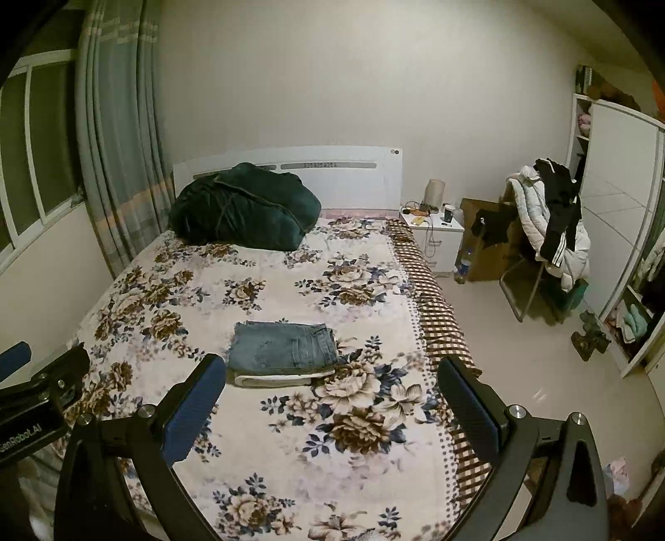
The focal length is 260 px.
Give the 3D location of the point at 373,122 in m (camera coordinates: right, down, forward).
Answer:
(0.315, -1.131, 1.558)

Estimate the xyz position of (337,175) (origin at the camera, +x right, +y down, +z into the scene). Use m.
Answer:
(0.061, -0.772, 1.764)

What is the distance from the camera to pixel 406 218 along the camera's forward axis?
177.8 centimetres

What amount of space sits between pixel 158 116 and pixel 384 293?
217.3 centimetres

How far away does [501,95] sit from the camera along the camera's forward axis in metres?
1.27

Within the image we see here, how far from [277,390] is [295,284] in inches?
20.83

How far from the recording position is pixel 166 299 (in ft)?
3.29

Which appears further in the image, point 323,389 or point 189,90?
point 189,90

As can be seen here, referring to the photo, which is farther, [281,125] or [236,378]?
[281,125]

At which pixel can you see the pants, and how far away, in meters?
(285, 348), 0.735 meters

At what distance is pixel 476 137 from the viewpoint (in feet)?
5.06

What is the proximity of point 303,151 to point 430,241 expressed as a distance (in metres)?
1.14

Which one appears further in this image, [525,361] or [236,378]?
[525,361]

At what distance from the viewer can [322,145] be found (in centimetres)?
167.1

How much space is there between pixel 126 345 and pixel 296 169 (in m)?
1.57

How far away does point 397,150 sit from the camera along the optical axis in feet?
5.45

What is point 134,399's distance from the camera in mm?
605

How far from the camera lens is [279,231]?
1357 mm
